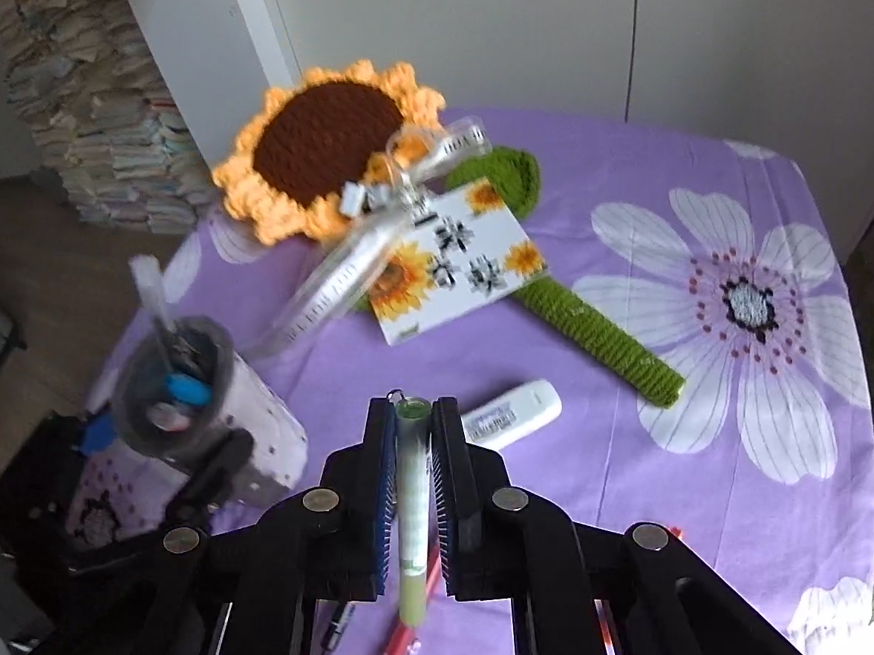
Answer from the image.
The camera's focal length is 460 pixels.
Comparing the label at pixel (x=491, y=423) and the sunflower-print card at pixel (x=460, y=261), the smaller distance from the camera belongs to the label.
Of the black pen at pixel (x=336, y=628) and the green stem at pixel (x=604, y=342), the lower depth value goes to the black pen.
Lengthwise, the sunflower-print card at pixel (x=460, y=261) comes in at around 105 millimetres.
